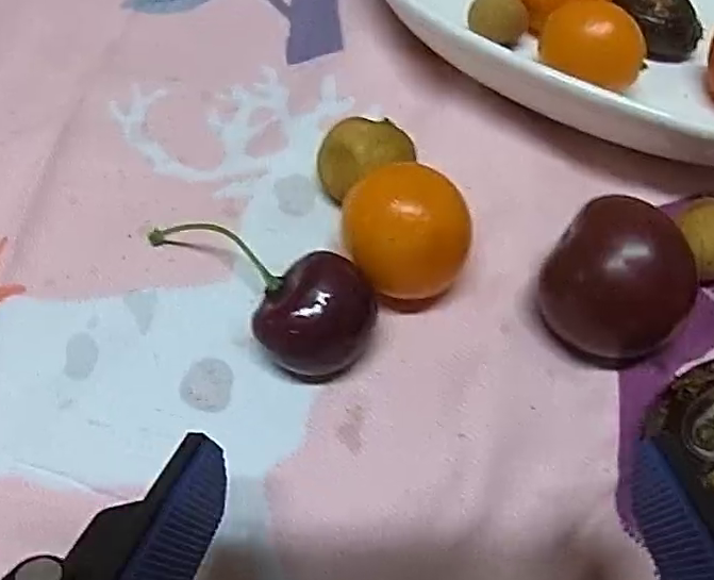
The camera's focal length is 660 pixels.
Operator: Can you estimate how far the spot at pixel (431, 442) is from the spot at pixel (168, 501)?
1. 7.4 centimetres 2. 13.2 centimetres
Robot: 1
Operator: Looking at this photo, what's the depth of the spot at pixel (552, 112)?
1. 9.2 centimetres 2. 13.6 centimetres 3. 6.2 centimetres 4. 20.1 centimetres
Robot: 4
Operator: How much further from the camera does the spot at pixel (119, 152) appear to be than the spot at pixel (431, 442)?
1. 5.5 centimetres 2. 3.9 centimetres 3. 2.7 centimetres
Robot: 1
